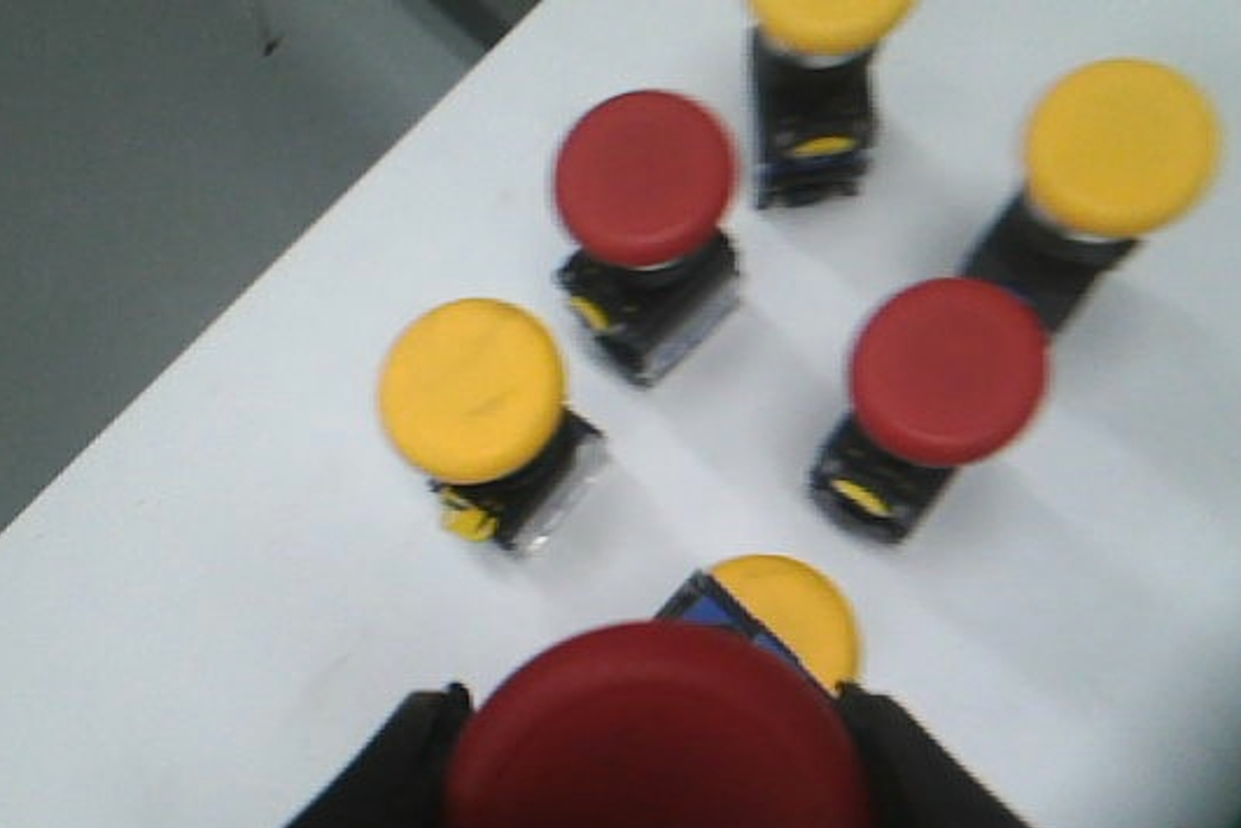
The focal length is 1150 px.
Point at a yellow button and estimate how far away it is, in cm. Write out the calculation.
Pixel: (1125, 138)
Endpoints: (1027, 148), (1218, 148)
Apparent size = 1218 - 1027 = 191 px
Actual size ~ 3.6 cm
Depth = focal length * actual size / apparent size = 1150 * 3.6 / 191 = 21.7 cm
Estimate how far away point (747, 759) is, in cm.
9.6
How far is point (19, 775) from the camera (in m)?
0.29
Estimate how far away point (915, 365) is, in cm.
22.2
